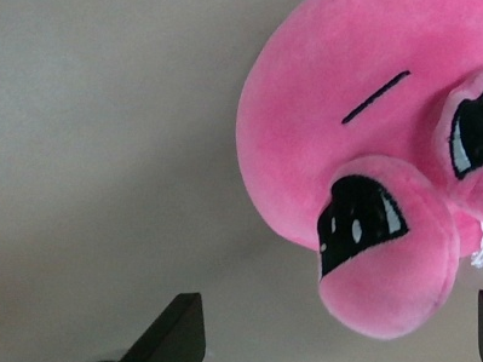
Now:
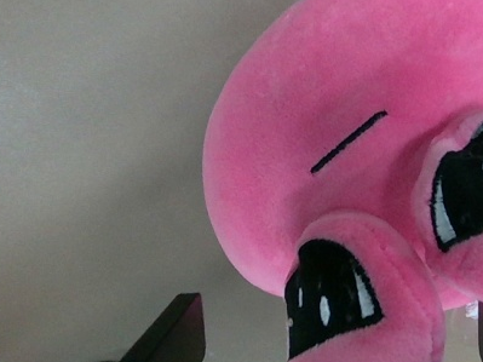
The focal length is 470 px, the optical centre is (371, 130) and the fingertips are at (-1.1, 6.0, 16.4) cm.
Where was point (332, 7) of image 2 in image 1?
out of view
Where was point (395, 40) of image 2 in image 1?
[418, 11]
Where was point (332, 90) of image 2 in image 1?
[362, 52]
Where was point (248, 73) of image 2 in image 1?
[285, 39]
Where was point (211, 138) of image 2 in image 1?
[248, 97]
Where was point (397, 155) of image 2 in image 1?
[418, 108]
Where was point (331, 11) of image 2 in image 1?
out of view
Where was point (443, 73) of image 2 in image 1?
[459, 40]
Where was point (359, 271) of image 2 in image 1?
[387, 197]
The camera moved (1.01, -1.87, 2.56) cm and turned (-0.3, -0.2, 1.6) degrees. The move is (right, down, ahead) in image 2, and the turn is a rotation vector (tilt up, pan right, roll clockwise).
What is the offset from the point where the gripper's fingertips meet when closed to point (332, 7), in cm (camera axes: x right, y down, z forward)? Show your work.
Match in image 1: out of view, so can't triangulate
Depth by eye: about 18.5 cm
Right of the camera = (x - centre x) * depth / focal length = (332 - 371) * 18.5 / 470 = -1.5 cm
Down from the camera = (y - centre y) * depth / focal length = (7 - 130) * 18.5 / 470 = -4.8 cm
Offset = (right, down, depth) - fingertips = (-1.5, -4.8, 18.5) - (-1.1, 6.0, 16.4) = (-0.4, -10.8, 2.1) cm
If I closed now, would that point be between the fingertips? no
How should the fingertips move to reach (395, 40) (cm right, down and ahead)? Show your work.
Match in image 1: (418, 11)
Lens distortion: small
Corrected for the turn = (418, 11) rotated by (0.3, 0.2, -1.6) degrees = (416, 7)
Disparity in y = 7 - 40 = -33 px
Pixels from centre = 7 - 130 = -123 px
Depth = (focal length * move down - pixels from centre * move ahead) / disparity = (470 * (-1.87) - (-123) * 2.56) / (-33) = (-878.9 - (-314.88)) / (-33) = -564.02 / (-33) = 17.1 cm
Right of the camera = (x - centre x) * depth / focal length = (395 - 371) * 17.1 / 470 = 0.9 cm
Down from the camera = (y - centre y) * depth / focal length = (40 - 130) * 17.1 / 470 = -3.3 cm
Offset = (right, down, depth) - fingertips = (0.9, -3.3, 17.1) - (-1.1, 6.0, 16.4) = (2.0, -9.3, 0.7) cm
If I closed now, would that point be between the fingertips? no
